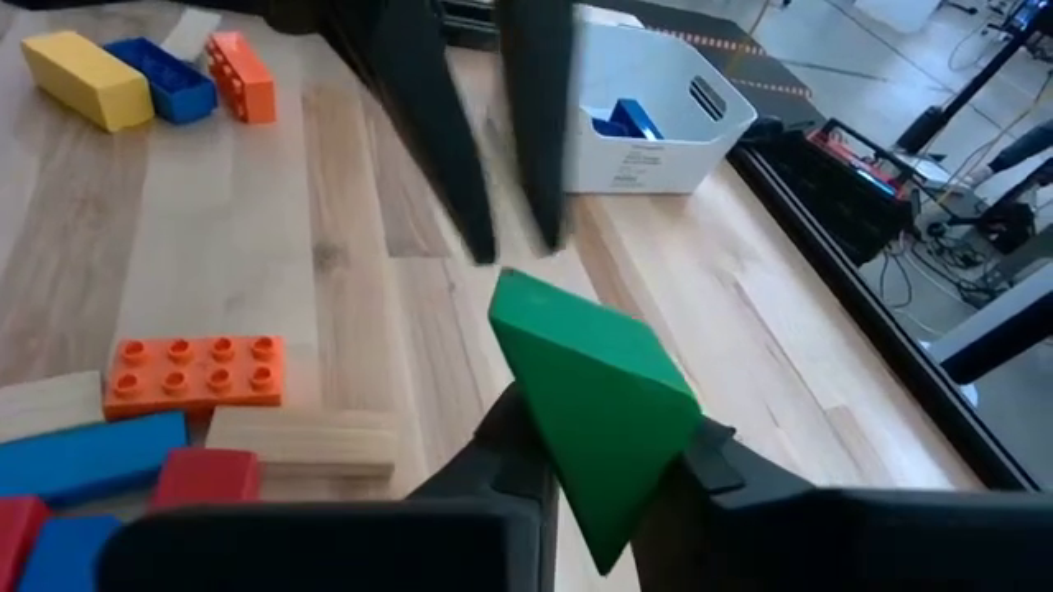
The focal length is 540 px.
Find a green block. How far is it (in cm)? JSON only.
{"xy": [601, 383], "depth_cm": 7.8}
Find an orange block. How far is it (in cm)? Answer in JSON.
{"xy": [188, 375], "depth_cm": 22.1}
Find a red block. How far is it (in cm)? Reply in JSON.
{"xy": [209, 476], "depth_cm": 19.1}
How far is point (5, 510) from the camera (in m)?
0.167
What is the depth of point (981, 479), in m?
0.354
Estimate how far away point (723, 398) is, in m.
0.332
